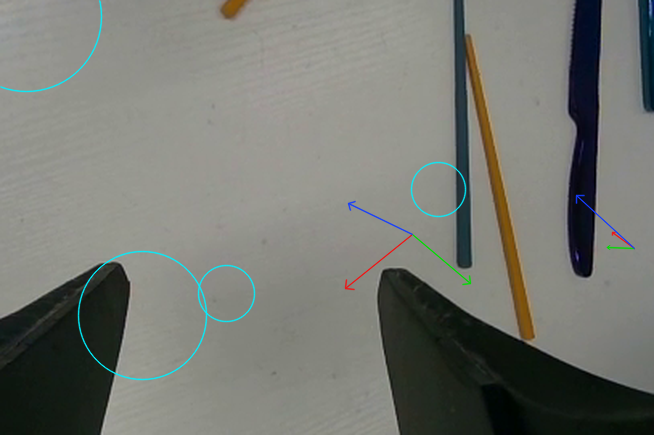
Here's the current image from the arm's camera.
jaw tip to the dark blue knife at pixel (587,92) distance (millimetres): 306
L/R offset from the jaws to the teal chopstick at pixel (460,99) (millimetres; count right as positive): 107
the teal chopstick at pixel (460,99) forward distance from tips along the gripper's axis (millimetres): 186
